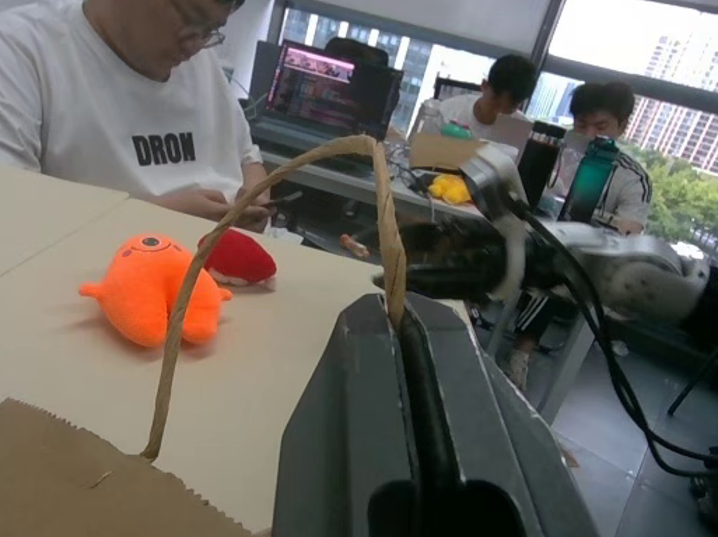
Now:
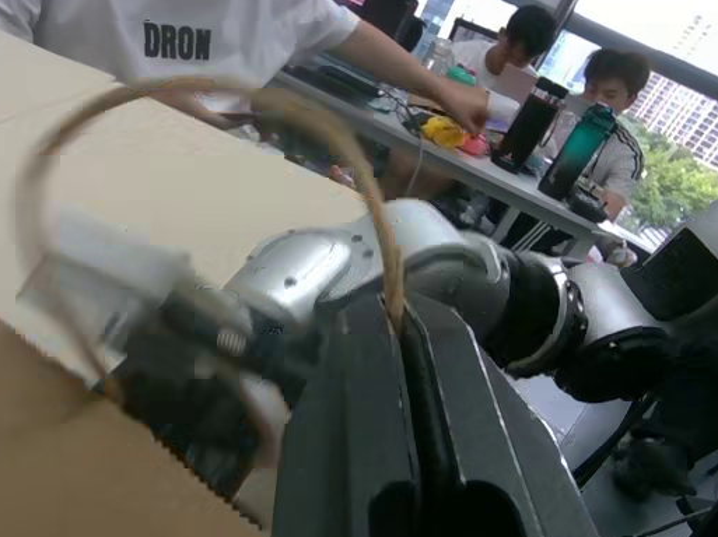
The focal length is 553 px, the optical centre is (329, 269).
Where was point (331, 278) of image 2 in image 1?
hidden
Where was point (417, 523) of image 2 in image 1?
on the gripper
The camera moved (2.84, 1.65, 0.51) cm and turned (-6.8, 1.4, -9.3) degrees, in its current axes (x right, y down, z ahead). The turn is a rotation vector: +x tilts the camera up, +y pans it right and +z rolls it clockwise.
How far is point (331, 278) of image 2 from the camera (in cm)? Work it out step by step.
Match in image 1: hidden, so can't triangulate
Estimated depth ≈ 20.7 cm
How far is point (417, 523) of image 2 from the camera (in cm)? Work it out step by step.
Match in image 1: it moves with the camera, so can't triangulate
Estimated depth ≈ 6.0 cm
